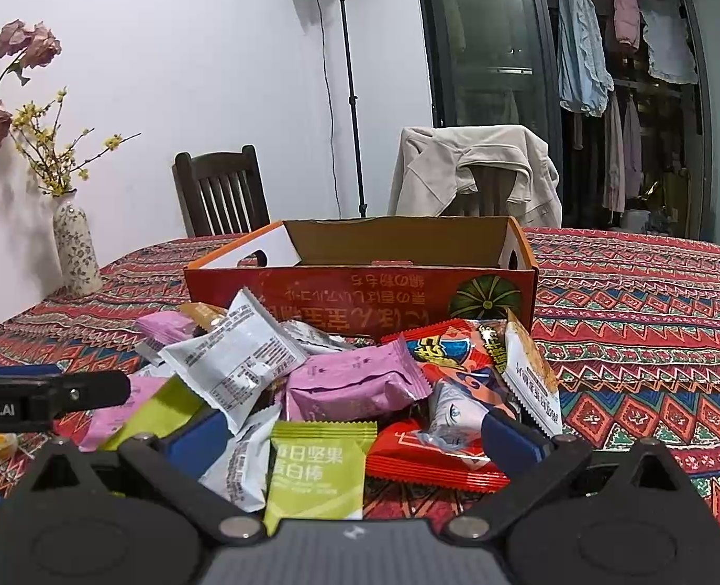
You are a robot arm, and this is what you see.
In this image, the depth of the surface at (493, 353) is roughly 25 cm.
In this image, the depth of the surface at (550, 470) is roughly 7 cm.
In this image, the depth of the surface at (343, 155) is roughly 189 cm.
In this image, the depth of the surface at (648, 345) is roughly 28 cm.
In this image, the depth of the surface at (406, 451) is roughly 18 cm.
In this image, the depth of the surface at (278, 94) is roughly 147 cm.
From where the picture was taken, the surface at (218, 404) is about 20 cm away.
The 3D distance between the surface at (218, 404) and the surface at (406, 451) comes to 10 cm.
